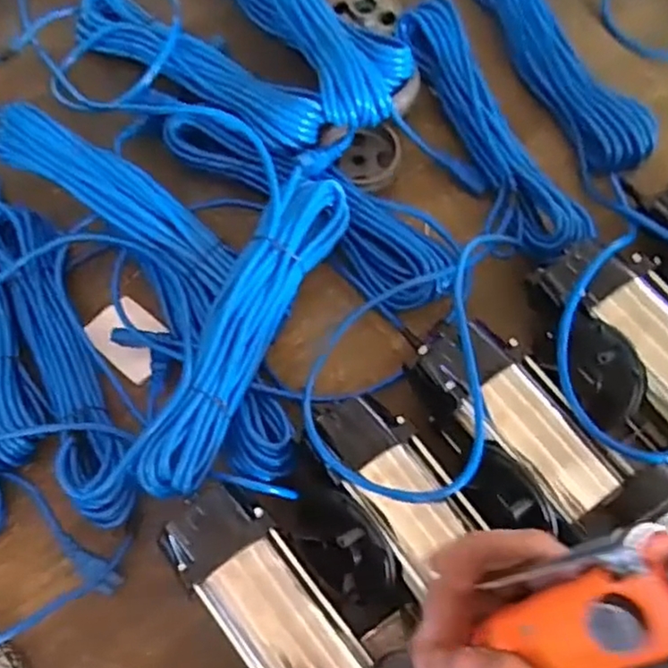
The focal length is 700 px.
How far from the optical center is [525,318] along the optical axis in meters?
0.701

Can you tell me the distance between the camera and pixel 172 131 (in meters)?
0.782

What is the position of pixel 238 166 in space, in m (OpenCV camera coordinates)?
(-0.102, -0.174, 0.773)

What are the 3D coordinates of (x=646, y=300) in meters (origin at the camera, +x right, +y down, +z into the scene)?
(0.284, -0.027, 0.654)

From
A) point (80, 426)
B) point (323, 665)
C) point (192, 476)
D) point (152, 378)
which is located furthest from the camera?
point (152, 378)

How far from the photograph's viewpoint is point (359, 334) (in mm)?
734

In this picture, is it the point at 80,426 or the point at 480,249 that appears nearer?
the point at 80,426

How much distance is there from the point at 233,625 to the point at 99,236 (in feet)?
1.316

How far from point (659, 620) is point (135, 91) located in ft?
2.513

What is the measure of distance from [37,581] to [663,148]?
2.660 feet

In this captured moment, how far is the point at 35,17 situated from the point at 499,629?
918mm

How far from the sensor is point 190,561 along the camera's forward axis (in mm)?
537

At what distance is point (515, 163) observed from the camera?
761 millimetres

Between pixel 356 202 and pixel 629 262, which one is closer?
pixel 629 262

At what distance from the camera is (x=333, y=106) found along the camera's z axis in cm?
75.5

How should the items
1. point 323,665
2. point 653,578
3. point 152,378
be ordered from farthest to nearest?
point 152,378 → point 323,665 → point 653,578

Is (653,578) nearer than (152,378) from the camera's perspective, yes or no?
Yes

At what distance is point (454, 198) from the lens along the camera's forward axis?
0.803 m

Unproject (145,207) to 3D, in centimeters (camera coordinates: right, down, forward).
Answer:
(-18.2, -11.9, 69.3)

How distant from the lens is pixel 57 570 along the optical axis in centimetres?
60.7

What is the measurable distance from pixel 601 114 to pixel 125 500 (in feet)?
2.103

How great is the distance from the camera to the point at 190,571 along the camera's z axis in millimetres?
530

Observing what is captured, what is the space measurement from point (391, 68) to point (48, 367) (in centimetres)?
47.7
